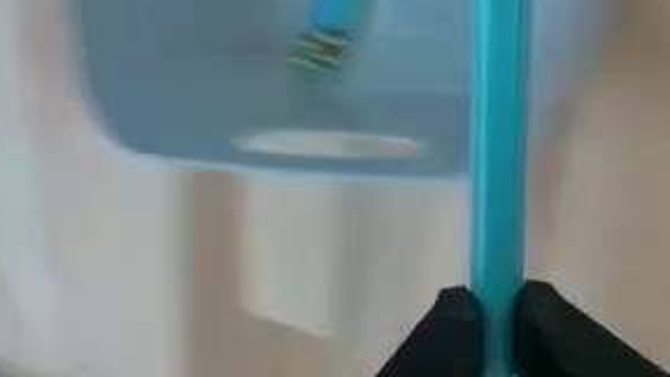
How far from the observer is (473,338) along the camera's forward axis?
0.284ft

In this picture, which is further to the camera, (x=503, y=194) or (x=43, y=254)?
(x=43, y=254)

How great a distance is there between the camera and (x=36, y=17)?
360 mm

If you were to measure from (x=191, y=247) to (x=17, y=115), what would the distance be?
0.386 feet

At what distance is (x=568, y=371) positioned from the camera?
0.246ft

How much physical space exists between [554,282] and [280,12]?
0.449 feet

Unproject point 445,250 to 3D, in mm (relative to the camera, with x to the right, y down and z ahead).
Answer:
(40, 22, 269)

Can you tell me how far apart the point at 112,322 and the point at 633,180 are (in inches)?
10.46

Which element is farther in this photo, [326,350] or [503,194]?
[326,350]

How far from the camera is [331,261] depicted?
299 mm

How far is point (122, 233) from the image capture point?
36.5cm

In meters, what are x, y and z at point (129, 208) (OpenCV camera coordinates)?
(-0.092, 0.009, 0.358)

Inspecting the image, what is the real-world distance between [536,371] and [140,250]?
0.297 meters

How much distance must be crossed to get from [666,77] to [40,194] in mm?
302

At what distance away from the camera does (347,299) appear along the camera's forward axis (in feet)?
0.983

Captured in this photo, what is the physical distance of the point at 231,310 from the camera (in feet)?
1.109

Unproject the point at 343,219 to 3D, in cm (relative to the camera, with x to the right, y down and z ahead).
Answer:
(0.4, 1.2, 29.0)

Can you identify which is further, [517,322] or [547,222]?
[547,222]

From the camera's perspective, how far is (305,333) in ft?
1.040

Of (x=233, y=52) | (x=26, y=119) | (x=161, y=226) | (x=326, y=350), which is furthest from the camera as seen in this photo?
(x=26, y=119)

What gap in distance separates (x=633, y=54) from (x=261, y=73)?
0.131 meters

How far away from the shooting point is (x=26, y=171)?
39.2cm

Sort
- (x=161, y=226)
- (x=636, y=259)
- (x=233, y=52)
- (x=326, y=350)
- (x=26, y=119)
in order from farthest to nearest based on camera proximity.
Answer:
(x=26, y=119) → (x=161, y=226) → (x=326, y=350) → (x=233, y=52) → (x=636, y=259)
